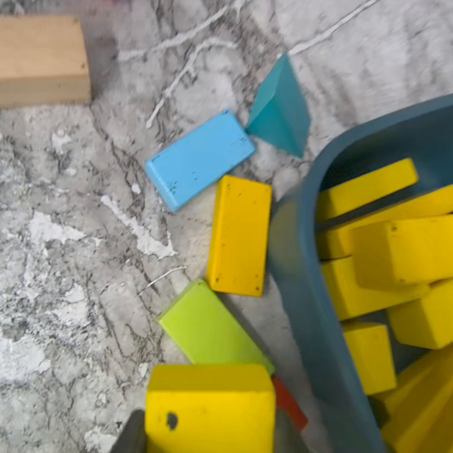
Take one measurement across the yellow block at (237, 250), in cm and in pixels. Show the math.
Physical size ≈ 5.9 cm
Edge pixels: (234, 293), (244, 179)
Size in the image = √((244 − 234)² + (293 − 179)²) = 114 px
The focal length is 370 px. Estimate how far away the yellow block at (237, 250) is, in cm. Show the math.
Distance from the camera = focal length × physical size / size in the image = 370 × 5.9 / 114 = 19.1 cm
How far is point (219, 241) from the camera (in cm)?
20.0
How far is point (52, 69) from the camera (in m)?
0.174
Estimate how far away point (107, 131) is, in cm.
20.6
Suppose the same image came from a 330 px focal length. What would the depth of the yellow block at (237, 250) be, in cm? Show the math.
Distance from the camera = focal length × physical size / size in the image = 330 × 5.9 / 114 = 17.1 cm
